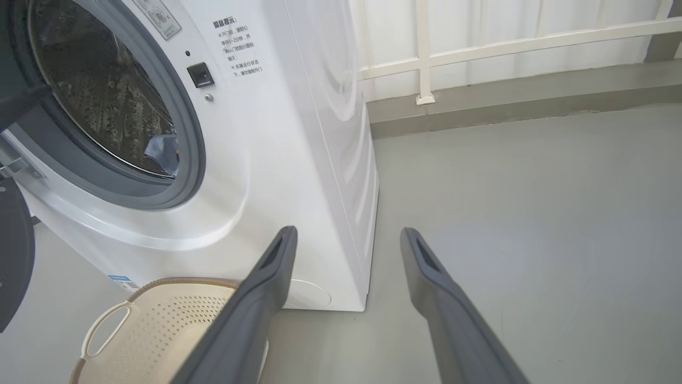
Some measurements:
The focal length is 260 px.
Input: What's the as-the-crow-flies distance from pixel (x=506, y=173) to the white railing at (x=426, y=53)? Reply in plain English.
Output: distance from pixel (x=506, y=173) to the white railing at (x=426, y=53) is roughly 49.6 centimeters
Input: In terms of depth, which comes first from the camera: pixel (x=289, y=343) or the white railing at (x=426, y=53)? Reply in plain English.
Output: Pixel (x=289, y=343) and the white railing at (x=426, y=53) differ in depth, and the closer of them is pixel (x=289, y=343).
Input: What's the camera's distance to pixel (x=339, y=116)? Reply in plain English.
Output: The depth of pixel (x=339, y=116) is 39.0 centimeters.
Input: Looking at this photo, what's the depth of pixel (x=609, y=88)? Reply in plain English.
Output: The camera depth at pixel (x=609, y=88) is 82.0 centimeters.
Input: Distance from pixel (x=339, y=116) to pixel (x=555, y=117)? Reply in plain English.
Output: The Euclidean distance from pixel (x=555, y=117) to pixel (x=339, y=116) measures 88.7 centimeters.
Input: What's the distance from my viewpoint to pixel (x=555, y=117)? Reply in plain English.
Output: Pixel (x=555, y=117) appears at a camera distance of 87.3 centimeters.
